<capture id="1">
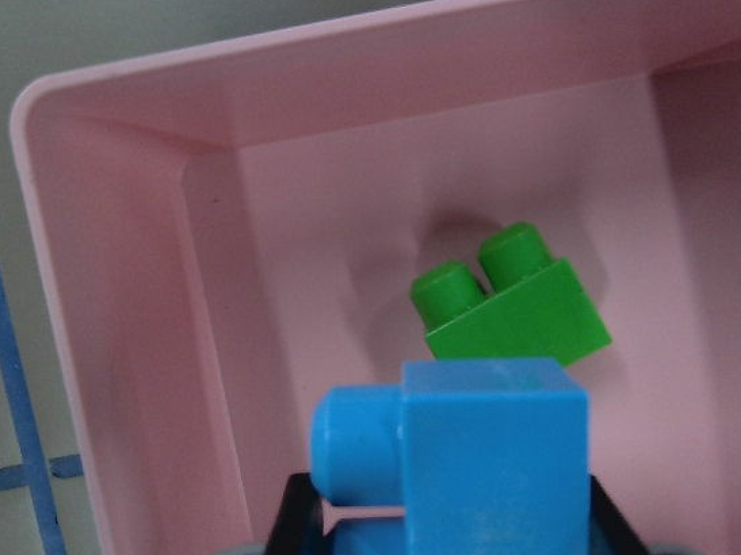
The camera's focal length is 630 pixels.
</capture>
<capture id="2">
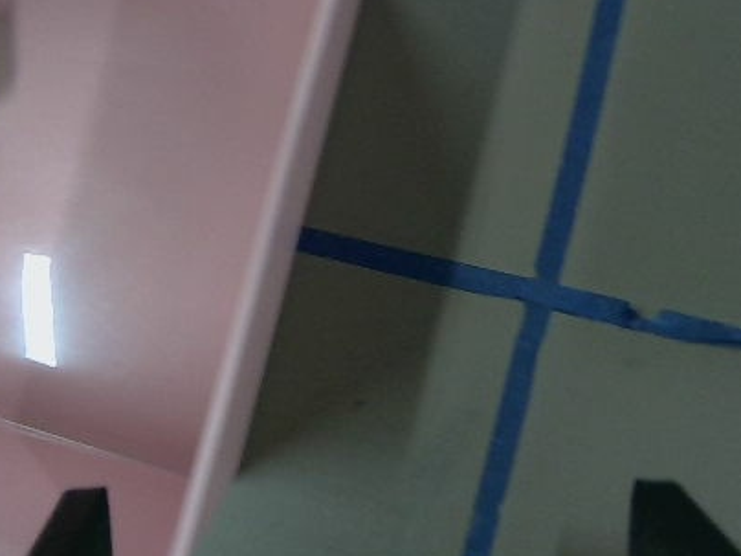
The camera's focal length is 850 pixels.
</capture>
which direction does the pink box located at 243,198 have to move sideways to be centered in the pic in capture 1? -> right
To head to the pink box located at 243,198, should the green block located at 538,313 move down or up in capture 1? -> up
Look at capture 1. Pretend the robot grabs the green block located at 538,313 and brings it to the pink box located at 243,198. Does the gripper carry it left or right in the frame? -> left
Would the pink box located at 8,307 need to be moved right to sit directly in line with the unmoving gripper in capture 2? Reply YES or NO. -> YES
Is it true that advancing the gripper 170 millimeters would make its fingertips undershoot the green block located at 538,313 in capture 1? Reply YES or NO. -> NO
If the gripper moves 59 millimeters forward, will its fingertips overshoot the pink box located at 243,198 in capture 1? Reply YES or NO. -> NO
